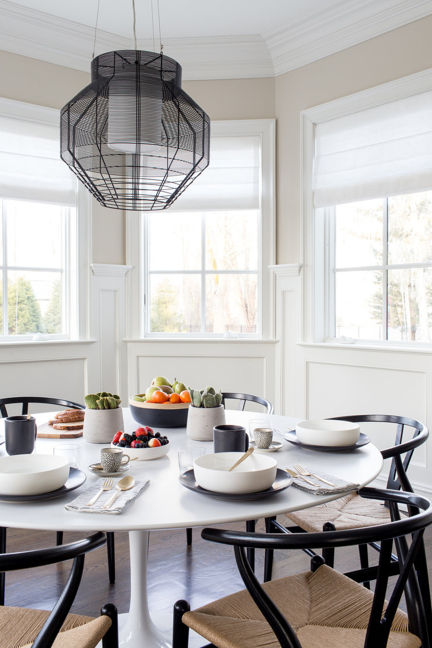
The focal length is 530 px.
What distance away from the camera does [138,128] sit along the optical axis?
1.61 m

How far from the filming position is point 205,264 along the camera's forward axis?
3971 millimetres

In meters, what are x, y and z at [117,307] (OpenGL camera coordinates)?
(-0.73, 0.12, -3.93)

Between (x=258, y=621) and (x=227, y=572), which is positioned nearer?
(x=258, y=621)

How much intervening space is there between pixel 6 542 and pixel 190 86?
3.18 m

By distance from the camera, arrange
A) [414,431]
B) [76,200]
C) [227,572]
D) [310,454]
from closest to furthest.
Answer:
[310,454], [227,572], [414,431], [76,200]

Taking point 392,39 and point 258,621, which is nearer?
point 258,621

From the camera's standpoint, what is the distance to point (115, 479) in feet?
4.61

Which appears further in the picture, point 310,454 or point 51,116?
point 51,116

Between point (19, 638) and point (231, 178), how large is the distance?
3.24 meters

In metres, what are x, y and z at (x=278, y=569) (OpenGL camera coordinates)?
(0.28, -1.11, -2.39)

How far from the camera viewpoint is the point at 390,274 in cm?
334

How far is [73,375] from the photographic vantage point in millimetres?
3727

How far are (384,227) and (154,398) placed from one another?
2.09 meters

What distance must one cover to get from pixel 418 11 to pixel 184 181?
2097 millimetres

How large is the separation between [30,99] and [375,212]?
2.39 metres

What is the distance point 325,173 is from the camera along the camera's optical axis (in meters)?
3.54

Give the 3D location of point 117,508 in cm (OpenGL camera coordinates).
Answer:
(-22, -41, -119)

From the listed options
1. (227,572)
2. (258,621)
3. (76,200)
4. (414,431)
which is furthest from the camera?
(76,200)

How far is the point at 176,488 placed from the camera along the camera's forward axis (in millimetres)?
1352

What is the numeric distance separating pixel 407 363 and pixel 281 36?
2.32 meters

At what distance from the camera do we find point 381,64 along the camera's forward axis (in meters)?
3.20

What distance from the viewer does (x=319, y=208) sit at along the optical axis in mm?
3639
